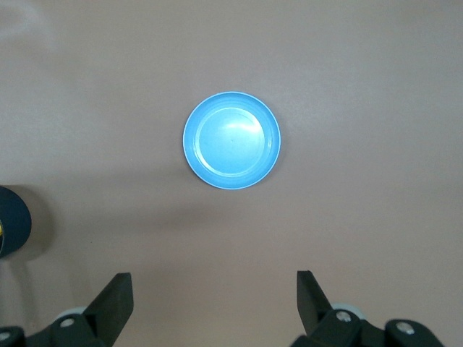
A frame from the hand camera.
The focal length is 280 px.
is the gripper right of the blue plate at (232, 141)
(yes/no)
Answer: no
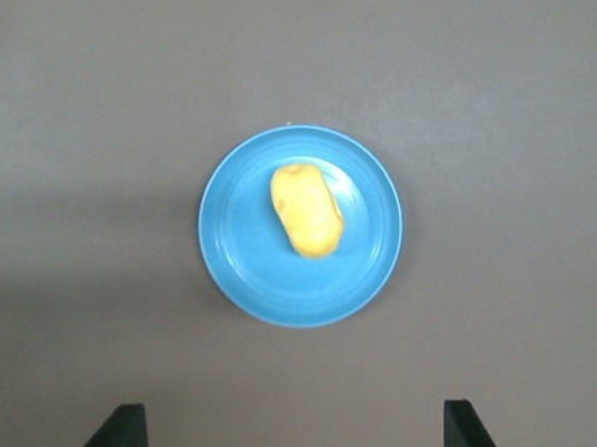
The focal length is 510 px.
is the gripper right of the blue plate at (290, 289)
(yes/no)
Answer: yes
